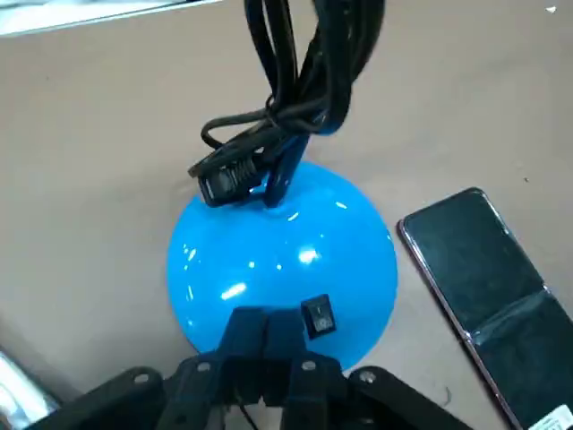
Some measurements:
Give me the range from the camera to the small black switch at pixel (318, 315). (Unit: meters) Digits only.
Answer:
0.173
What's the depth to the surface at (146, 49) in meters? Digits only.
Answer:
0.258
What depth does the camera see the dark phone at pixel (488, 287) at in meters? Digits only.
Answer:
0.224
How much distance lies between the small black switch at pixel (318, 315) and the dark phone at pixel (488, 287), point to point in meters? Digits only.
Answer:
0.127
depth of the surface at (423, 332)
(Unit: meters) Digits only.
Answer:
0.215
